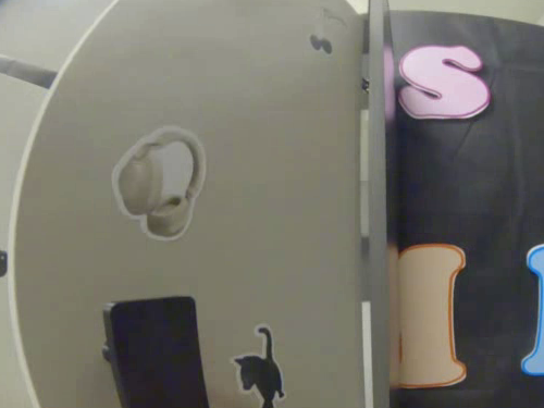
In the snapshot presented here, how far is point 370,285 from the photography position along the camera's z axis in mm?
254

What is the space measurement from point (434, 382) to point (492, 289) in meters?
0.241

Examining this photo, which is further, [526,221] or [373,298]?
[526,221]

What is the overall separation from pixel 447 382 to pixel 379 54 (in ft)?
2.118

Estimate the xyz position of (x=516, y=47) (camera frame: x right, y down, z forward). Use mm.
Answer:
(509, -478, 614)

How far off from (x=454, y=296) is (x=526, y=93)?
0.533m

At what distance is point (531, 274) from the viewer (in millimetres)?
506

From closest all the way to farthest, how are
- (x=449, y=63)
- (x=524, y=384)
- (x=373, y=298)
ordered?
1. (x=373, y=298)
2. (x=524, y=384)
3. (x=449, y=63)

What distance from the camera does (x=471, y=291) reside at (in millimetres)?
547

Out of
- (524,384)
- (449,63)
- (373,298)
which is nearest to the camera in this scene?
(373,298)

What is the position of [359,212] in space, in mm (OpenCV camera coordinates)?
(71, 8, 277)

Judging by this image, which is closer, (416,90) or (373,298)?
(373,298)

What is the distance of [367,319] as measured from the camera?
24.9cm

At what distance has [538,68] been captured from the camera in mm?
583

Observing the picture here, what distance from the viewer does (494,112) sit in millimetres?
598

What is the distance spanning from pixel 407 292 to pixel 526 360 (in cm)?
29.7

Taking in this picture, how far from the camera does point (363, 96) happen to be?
312 millimetres

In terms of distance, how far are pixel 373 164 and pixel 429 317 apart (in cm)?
44.6

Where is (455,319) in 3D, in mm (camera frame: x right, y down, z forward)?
(337, 239, 547)

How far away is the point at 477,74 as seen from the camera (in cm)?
63.0

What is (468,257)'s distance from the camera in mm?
562

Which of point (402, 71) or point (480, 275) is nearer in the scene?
point (480, 275)

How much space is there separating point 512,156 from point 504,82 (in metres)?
0.209
